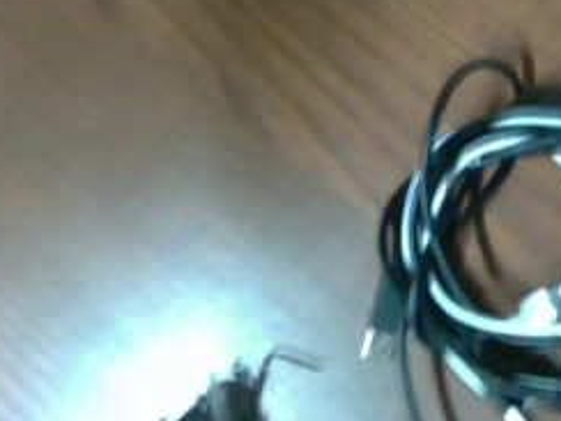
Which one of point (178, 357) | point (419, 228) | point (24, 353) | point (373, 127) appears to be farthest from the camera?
point (24, 353)

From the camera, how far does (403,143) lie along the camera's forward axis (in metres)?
0.334

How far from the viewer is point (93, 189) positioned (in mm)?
380

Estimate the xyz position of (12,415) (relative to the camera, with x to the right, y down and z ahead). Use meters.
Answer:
(-0.127, 0.098, 0.390)

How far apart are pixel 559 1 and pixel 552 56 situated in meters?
0.025

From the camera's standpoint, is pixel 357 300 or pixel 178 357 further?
pixel 178 357

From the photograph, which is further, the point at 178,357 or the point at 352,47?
the point at 178,357

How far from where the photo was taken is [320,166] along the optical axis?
0.345 m

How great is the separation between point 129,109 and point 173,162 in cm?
3.5

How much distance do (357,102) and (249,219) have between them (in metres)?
0.074

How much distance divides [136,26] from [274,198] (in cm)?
11.0

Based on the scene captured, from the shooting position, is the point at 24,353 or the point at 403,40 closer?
the point at 403,40

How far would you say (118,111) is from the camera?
1.235 ft

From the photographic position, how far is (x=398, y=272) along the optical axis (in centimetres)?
32.4

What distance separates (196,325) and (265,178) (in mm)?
76

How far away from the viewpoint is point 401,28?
0.335 metres

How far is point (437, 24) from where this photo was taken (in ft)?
1.083

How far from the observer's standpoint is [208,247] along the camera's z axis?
14.21 inches

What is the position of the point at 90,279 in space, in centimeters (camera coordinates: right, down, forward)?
(-8.8, 3.2, 37.9)

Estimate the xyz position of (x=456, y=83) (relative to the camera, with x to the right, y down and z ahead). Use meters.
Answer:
(0.080, -0.057, 0.327)

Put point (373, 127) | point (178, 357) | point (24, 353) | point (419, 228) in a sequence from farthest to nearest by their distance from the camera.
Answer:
1. point (24, 353)
2. point (178, 357)
3. point (373, 127)
4. point (419, 228)

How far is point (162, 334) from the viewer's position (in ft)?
1.205

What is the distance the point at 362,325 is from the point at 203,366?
3.06 inches
